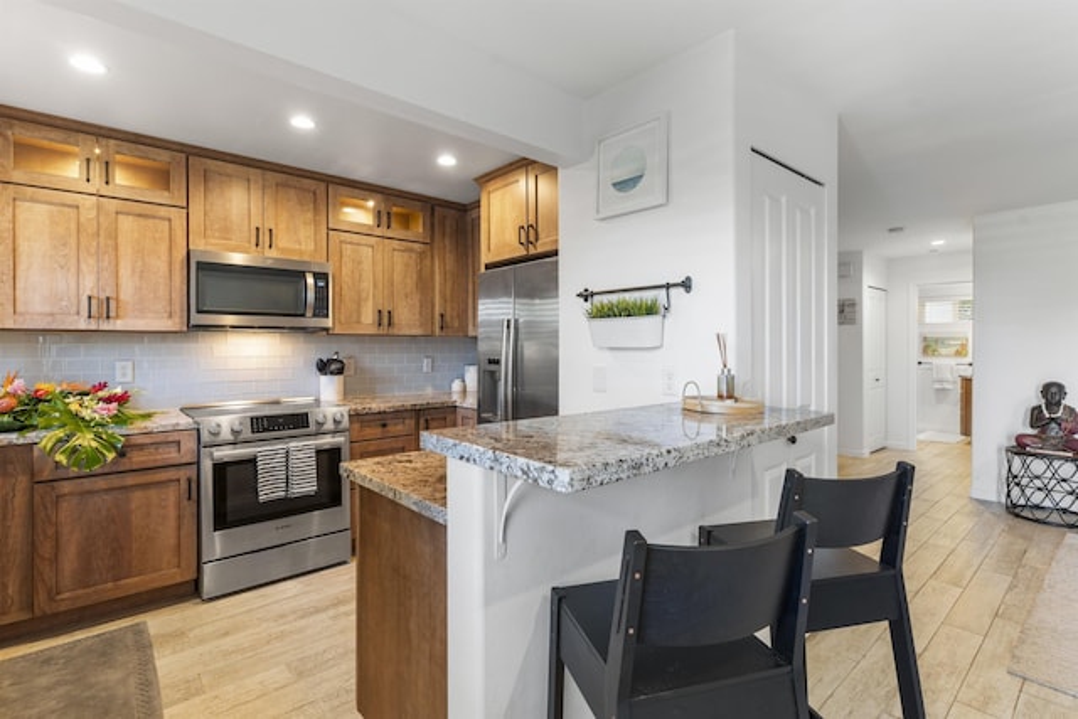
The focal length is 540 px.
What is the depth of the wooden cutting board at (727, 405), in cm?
170.2
